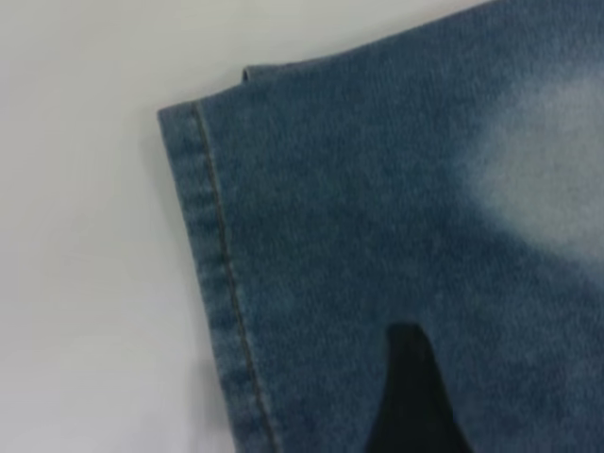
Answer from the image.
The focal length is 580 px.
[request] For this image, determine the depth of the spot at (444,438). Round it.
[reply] ~8 cm
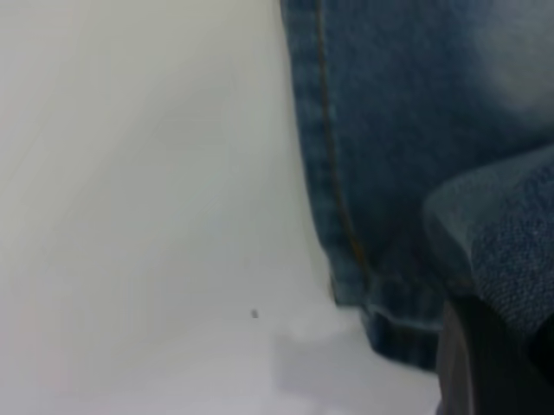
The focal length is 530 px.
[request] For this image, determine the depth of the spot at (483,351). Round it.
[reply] ~10 cm
